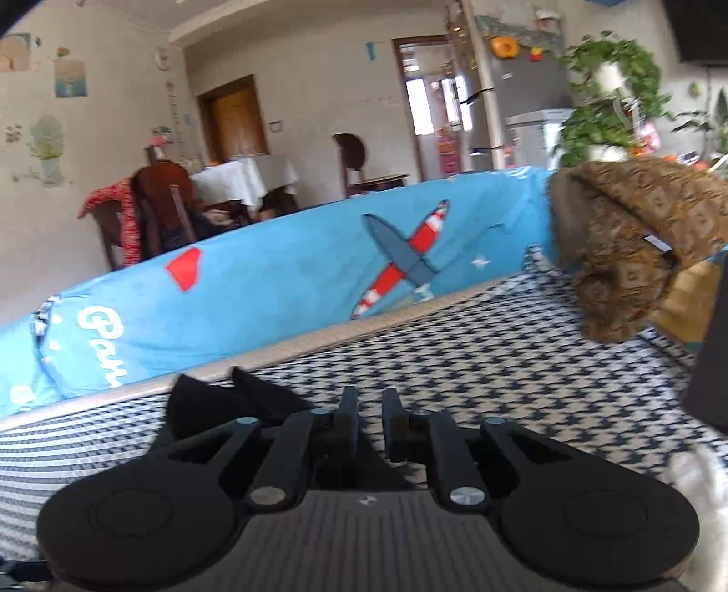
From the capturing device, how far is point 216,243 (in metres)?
0.431

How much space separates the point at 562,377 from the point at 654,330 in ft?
0.489

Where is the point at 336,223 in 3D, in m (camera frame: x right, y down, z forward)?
(-0.041, -0.125, 0.445)

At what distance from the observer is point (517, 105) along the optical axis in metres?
1.506

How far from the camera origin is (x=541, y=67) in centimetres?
136.0

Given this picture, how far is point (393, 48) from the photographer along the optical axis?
301.8 cm

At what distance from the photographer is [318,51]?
3034 millimetres

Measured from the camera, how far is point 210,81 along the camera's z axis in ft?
10.299

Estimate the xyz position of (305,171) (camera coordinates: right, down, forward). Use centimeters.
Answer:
(-71.0, -167.0, 364.8)

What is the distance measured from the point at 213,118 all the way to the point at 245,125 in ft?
1.621

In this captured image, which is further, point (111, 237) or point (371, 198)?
point (111, 237)

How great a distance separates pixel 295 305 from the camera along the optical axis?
1.468ft

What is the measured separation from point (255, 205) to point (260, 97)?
8.567 feet

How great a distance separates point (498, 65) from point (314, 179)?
263.3 cm

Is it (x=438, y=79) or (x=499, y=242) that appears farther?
(x=438, y=79)

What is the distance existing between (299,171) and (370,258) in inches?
144.12

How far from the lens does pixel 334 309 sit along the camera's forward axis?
1.494 feet

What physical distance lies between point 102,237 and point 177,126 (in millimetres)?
1542

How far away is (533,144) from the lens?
1297mm

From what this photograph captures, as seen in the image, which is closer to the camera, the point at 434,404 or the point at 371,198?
the point at 434,404

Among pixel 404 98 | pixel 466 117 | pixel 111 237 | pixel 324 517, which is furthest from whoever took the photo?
pixel 404 98

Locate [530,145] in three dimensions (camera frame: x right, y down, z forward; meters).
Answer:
(0.779, -0.812, 1.335)

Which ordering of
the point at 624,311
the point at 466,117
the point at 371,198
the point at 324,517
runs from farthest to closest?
1. the point at 466,117
2. the point at 371,198
3. the point at 624,311
4. the point at 324,517
